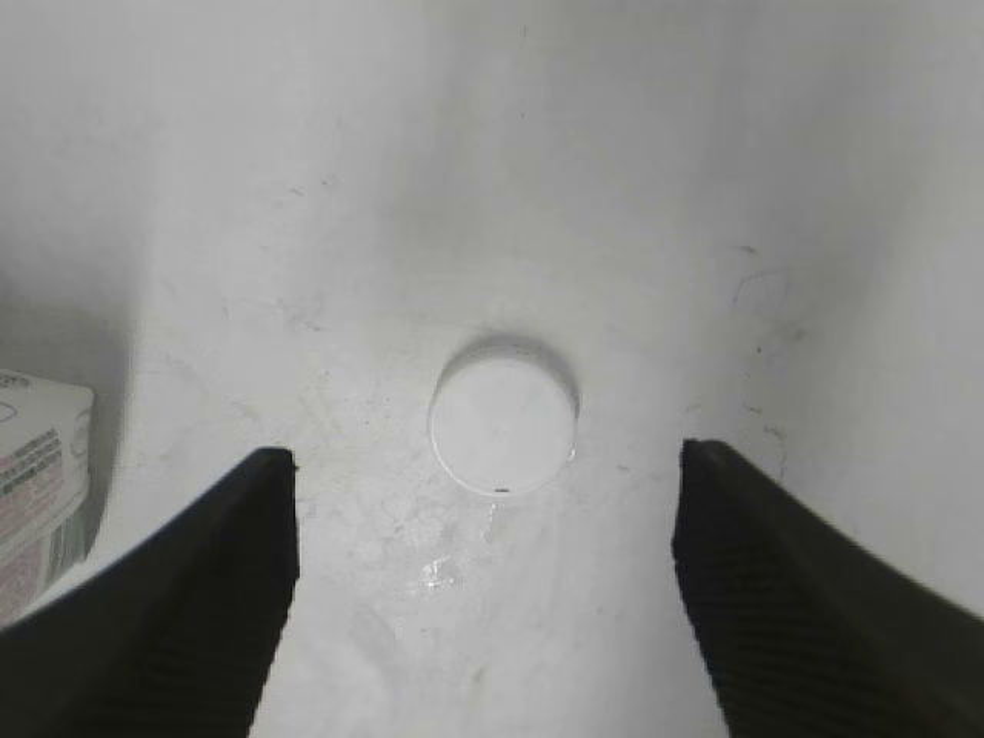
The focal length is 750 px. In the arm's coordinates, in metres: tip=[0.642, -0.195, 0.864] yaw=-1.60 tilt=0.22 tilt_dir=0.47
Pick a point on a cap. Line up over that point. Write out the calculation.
Cap: pixel (503, 425)
Going straight down, the gripper lands at: (514, 368)
Error right in the picture ≈ -0.003 m
Error up in the picture ≈ -0.016 m
Picture right, in the arm's axes = (cos(yaw), sin(yaw)) = (cos(-1.60), sin(-1.60)) = (-0.029, -1.000)
Picture up, in the arm's axes = (-sin(yaw), cos(yaw)) = (1.000, -0.029)
Move = error right × picture right + error up × picture up = -0.003 × (-0.029, -1.000) + (-0.016) × (1.000, -0.029) = (-0.016, 0.003) m
Goal = tip + move = (0.642, -0.195) + (-0.016, 0.003) = (0.626, -0.192) m
Distance to move = √((-0.016)² + 0.003²) = 0.016 m
Lined up before the move (within 0.02 m)? 0.016 < 0.02, so yes
